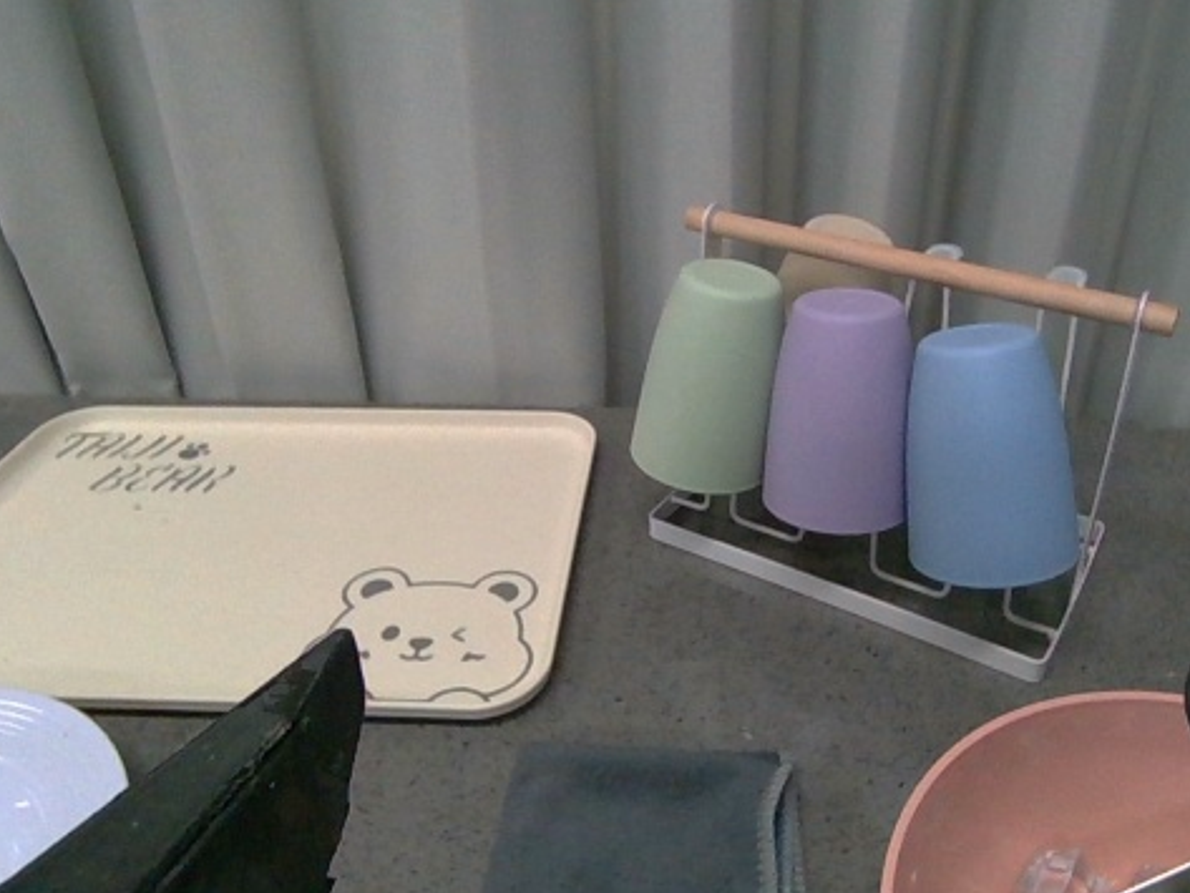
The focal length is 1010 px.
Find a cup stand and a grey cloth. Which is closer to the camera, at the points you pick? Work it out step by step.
Cup stand: pixel (874, 604), depth ≈ 52.7 cm
Grey cloth: pixel (635, 886), depth ≈ 38.3 cm
Compare the depths: 38.3 < 52.7
Closer to the camera: grey cloth
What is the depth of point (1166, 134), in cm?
64.5
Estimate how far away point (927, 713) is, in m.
0.47
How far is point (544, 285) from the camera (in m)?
0.68
